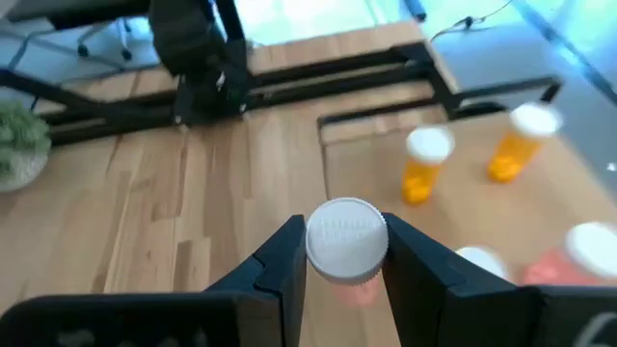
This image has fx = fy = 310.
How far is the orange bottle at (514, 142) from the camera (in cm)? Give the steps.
True span ≈ 6.2 cm
Edges: (487, 173), (548, 106)
Span in pixels = √((548 − 487)² + (173 − 106)²) = 91 px
Depth = focal length × true span ÷ span in pixels = 310 × 6.2 ÷ 91 = 21.1 cm
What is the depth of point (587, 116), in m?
1.51
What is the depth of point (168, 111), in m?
0.52
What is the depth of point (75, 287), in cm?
38.1
